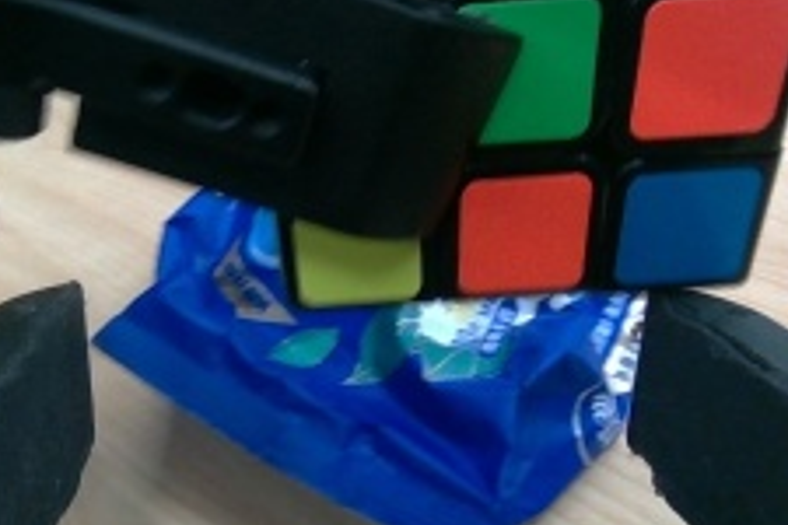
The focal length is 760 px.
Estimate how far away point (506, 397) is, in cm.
17.1
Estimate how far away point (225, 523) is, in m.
0.20
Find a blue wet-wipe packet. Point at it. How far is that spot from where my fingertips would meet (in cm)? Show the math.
Where the fingertips would meet: pixel (358, 327), depth ≈ 11.2 cm
Blue wet-wipe packet: pixel (439, 407), depth ≈ 17.9 cm
Forward = object depth - fingertip depth = 17.9 - 11.2 = 6.7 cm
Right of the fingertips ≈ 2.4 cm
Down from the fingertips ≈ 2.3 cm
Straight-line distance = sqrt(forward^2 + right^2 + down^2) = sqrt(6.7^2 + 2.4^2 + 2.3^2) = 7.5 cm
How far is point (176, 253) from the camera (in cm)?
23.5
